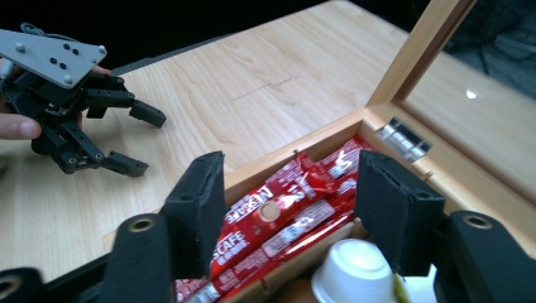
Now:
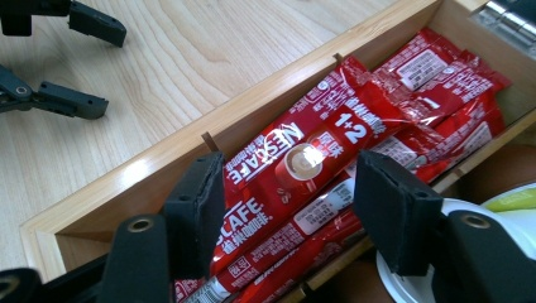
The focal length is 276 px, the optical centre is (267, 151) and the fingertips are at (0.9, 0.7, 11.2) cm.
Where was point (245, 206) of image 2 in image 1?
[234, 236]
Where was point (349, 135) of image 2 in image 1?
[295, 197]
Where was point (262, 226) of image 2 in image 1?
[243, 248]
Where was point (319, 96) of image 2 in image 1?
[283, 174]
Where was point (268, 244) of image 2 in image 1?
[246, 261]
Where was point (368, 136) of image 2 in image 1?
[305, 198]
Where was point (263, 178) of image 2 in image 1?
[246, 219]
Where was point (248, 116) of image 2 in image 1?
[241, 183]
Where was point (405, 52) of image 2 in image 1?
[341, 149]
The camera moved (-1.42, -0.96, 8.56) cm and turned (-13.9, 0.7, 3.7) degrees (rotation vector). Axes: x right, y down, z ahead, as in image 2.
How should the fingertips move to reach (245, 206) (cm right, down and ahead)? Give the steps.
Same point in image 1: (234, 236)
Lens distortion: small
Corrected for the turn = (234, 236) rotated by (13.9, -0.7, -3.7) degrees = (235, 169)
Parallax in y = 169 − 206 = -37 px
Pixels from centre = 169 − 151 = 18 px
Depth = (focal length × move down − pixels from centre × move ahead) ÷ parallax = (276 × (-0.96) − 18 × 8.56) ÷ (-37) = (-264.96 − 154.08) ÷ (-37) = -419.04 ÷ (-37) = 11.3 cm
Right of the camera = (x − centre x) × depth ÷ focal length = (245 − 267) × 11.3 ÷ 276 = -0.9 cm
Down from the camera = (y − centre y) × depth ÷ focal length = (206 − 151) × 11.3 ÷ 276 = 2.3 cm
Offset = (right, down, depth) − fingertips = (-0.9, 2.3, 11.3) − (0.9, 0.7, 11.2) = (-1.8, 1.6, 0.1) cm
Is that point where the fingertips would close? maybe
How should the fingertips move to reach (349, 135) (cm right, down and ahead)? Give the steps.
Same point in image 1: (295, 197)
Lens distortion: small
Corrected for the turn = (295, 197) rotated by (13.9, -0.7, -3.7) degrees = (292, 128)
Parallax in x = 292 − 349 = -57 px
Pixels from centre = 292 − 267 = 25 px
Depth = (focal length × move right − pixels from centre × move ahead) ÷ parallax = (276 × (-1.42) − 25 × 8.56) ÷ (-57) = (-391.92 − 214) ÷ (-57) = -605.92 ÷ (-57) = 10.6 cm
Right of the camera = (x − centre x) × depth ÷ focal length = (349 − 267) × 10.6 ÷ 276 = 3.1 cm
Down from the camera = (y − centre y) × depth ÷ focal length = (135 − 151) × 10.6 ÷ 276 = -0.6 cm
Offset = (right, down, depth) − fingertips = (3.1, -0.6, 10.6) − (0.9, 0.7, 11.2) = (2.2, -1.3, -0.6) cm
Is that point where the fingertips would close? maybe
